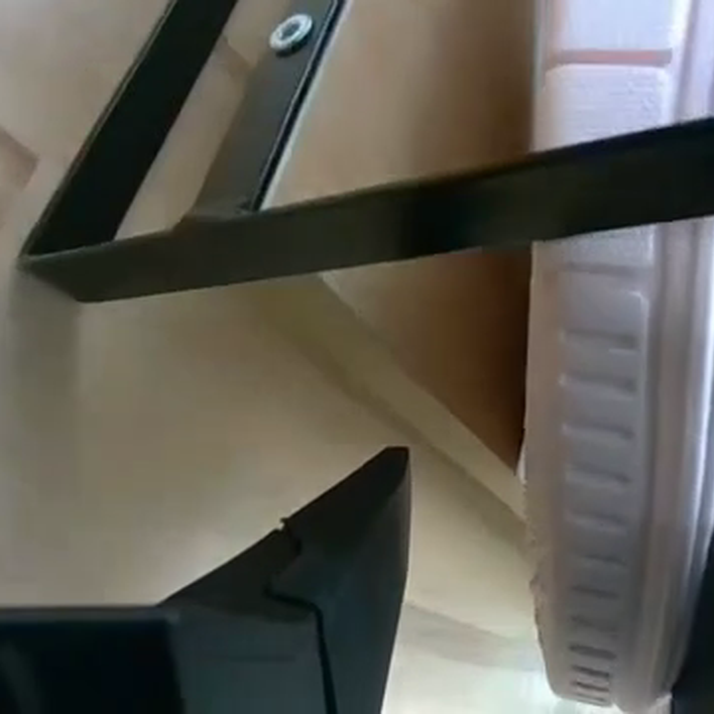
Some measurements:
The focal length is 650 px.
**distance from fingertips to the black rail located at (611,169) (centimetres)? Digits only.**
6.3

